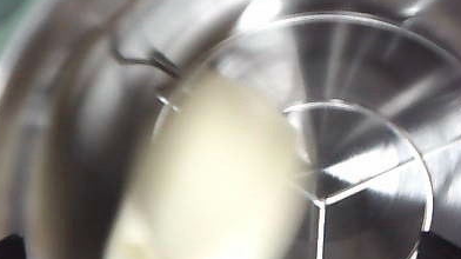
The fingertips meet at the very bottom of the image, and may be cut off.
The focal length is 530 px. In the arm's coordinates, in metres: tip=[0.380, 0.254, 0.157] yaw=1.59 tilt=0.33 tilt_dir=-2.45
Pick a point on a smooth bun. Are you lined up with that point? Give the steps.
Smooth bun: at (206, 201)
Spot straight below the gripper: (224, 250)
Offset right in the image ≈ -0.004 m
Offset up in the image ≈ 0.012 m
Image right, in the arm's axes = (cos(yaw), sin(yaw)) = (cos(1.59), sin(1.59)) = (-0.019, 1.000)
Image up, in the arm's axes = (-sin(yaw), cos(yaw)) = (-1.000, -0.019)
Move = offset right × image right + offset up × image up = -0.004 × (-0.019, 1.000) + 0.012 × (-1.000, -0.019) = (-0.012, -0.004) m
Target = tip + move = (0.380, 0.254) + (-0.012, -0.004) = (0.368, 0.250) m
Length of the move = √((-0.012)² + (-0.004)²) = 0.013 m
Lined up (within 0.02 m)? 0.013 < 0.02, so yes
